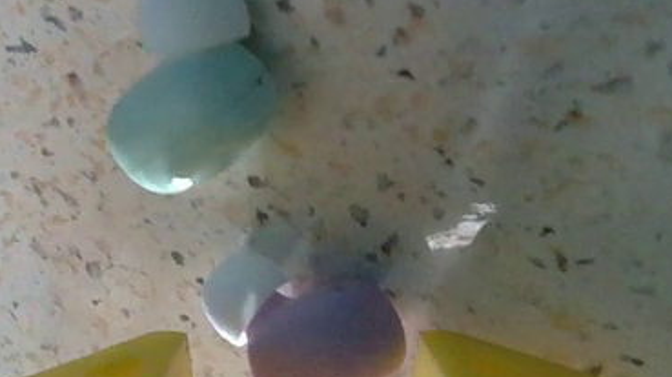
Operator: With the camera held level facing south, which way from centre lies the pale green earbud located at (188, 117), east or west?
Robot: east
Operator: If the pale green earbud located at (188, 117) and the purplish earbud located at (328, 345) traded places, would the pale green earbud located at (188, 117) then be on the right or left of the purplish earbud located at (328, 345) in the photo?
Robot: right
